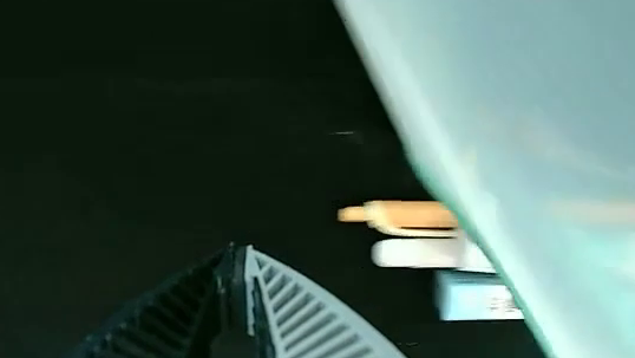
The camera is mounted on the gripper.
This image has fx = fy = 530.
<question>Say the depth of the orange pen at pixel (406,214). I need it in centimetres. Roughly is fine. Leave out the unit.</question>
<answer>22</answer>
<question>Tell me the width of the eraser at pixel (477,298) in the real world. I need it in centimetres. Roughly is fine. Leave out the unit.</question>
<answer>2</answer>
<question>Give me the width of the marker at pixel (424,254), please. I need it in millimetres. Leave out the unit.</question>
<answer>12</answer>
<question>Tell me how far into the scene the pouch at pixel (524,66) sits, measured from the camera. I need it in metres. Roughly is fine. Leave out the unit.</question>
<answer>0.21</answer>
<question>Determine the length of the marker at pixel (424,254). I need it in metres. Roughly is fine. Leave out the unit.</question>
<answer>0.05</answer>
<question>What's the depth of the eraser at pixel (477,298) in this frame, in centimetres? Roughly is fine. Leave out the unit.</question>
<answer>23</answer>
